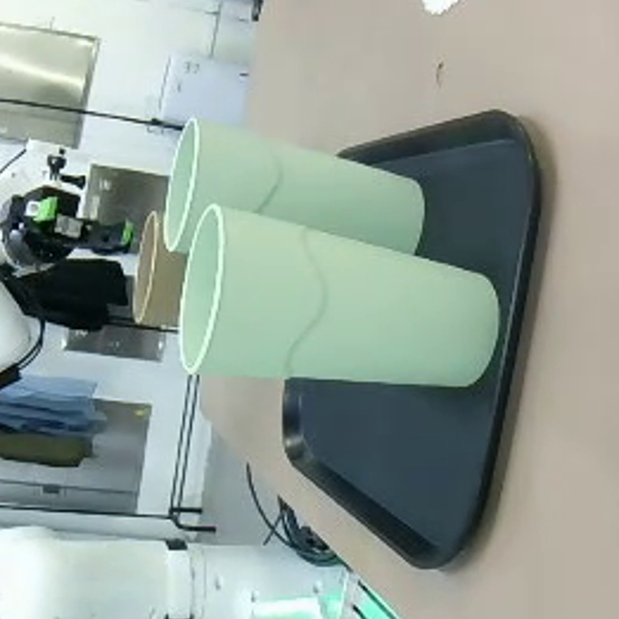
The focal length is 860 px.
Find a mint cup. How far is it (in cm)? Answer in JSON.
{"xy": [235, 169], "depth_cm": 49.2}
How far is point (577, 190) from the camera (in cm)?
39.8
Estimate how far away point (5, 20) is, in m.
3.876
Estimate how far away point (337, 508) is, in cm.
63.2
